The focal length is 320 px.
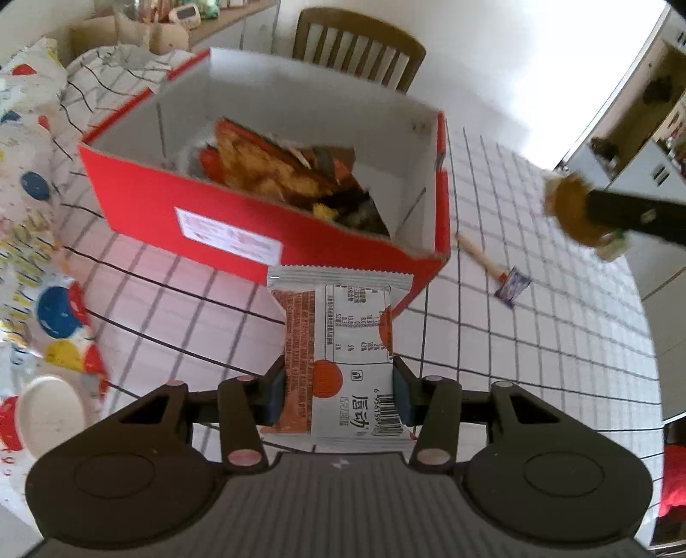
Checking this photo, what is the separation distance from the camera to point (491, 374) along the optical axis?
27.1 cm

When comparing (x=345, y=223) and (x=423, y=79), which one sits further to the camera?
(x=423, y=79)

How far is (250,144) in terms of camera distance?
0.685ft

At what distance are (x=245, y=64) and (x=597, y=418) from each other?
1.927ft

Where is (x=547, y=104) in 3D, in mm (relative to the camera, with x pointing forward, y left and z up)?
(897, -803, 698)

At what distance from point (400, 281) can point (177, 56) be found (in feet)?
1.972

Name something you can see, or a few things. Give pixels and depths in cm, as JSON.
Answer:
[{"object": "small wrapped stick", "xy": [493, 266], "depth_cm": 33.2}, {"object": "open red box", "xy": [142, 198], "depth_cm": 19.1}]

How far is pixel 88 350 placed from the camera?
18.6 cm

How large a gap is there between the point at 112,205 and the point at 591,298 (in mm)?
599

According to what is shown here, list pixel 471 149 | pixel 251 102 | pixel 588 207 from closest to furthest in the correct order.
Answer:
pixel 588 207 → pixel 251 102 → pixel 471 149

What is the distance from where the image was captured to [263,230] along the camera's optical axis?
19.3cm

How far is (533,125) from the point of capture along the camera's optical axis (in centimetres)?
99.4

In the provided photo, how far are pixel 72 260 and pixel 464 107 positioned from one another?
1.256 meters

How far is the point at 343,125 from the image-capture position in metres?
0.332

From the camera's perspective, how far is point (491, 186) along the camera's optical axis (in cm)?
43.0

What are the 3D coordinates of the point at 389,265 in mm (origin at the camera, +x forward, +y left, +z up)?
(195, -31, 12)

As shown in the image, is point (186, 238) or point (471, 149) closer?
point (186, 238)

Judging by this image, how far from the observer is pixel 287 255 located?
0.211 metres
